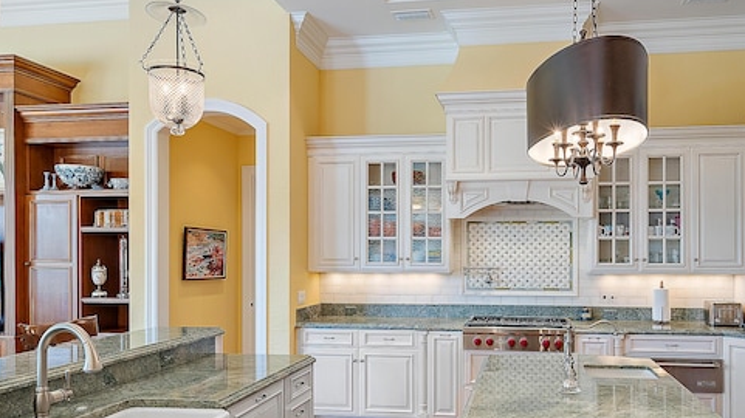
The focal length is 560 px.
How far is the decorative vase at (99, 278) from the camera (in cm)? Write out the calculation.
Edge pixels: (98, 259), (98, 297)
True size ≈ 34.4 cm
Size in pixels = 297 - 259 = 38 px
Depth = focal length × true size / size in pixels = 560 × 34.4 / 38 = 506.9 cm
